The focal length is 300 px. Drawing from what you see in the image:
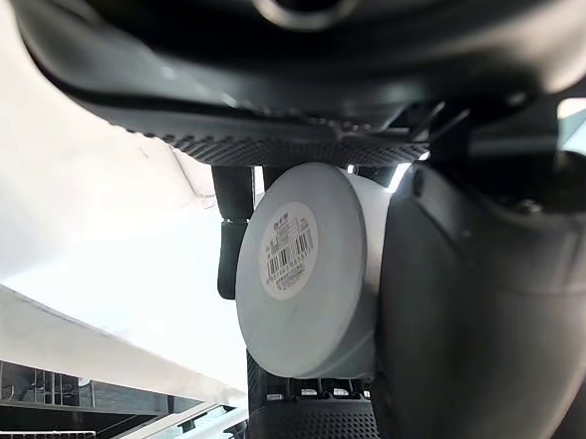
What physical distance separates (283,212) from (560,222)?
6.7 centimetres

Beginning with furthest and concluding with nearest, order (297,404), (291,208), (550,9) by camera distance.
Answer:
(297,404) > (291,208) > (550,9)

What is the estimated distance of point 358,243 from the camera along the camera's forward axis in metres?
0.07

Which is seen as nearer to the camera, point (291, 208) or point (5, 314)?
point (291, 208)

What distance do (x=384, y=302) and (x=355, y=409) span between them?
0.11m

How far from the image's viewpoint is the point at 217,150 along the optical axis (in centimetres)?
7.8

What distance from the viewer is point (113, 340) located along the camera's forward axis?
6.81 inches

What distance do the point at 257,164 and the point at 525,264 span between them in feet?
0.24

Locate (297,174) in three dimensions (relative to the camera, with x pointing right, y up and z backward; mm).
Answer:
(1, 14, -93)

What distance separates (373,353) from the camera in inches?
2.66

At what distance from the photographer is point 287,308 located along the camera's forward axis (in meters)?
0.08

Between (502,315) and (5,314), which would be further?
(5,314)

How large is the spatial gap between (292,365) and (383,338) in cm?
2.6

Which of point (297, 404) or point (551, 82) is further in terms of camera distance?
point (297, 404)

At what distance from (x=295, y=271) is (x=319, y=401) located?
0.320ft

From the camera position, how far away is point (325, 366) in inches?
2.67

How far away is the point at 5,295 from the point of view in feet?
0.38

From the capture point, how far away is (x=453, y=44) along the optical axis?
0.04 metres

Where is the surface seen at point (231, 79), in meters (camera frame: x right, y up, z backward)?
(-0.009, 0.021, -0.048)

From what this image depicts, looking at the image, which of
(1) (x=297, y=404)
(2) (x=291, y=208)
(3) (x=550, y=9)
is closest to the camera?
(3) (x=550, y=9)

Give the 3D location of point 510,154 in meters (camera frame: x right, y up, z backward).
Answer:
(0.036, 0.011, -0.048)

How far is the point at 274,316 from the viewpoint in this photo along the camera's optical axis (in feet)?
0.28
